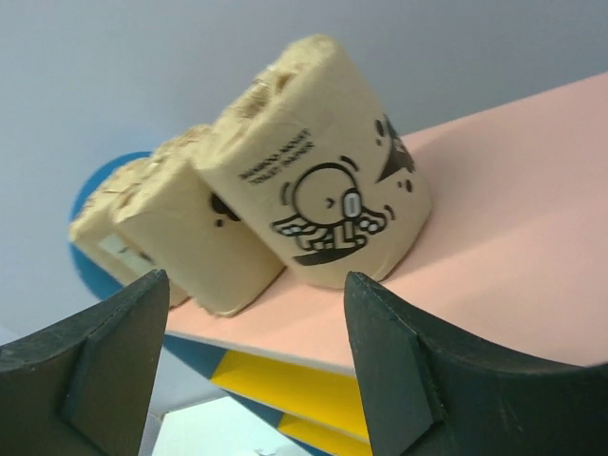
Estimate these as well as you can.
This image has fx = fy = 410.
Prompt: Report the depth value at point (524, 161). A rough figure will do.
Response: 24 cm

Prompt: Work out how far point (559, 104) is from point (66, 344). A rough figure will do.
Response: 28 cm

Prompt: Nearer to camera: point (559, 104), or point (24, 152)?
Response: Point (559, 104)

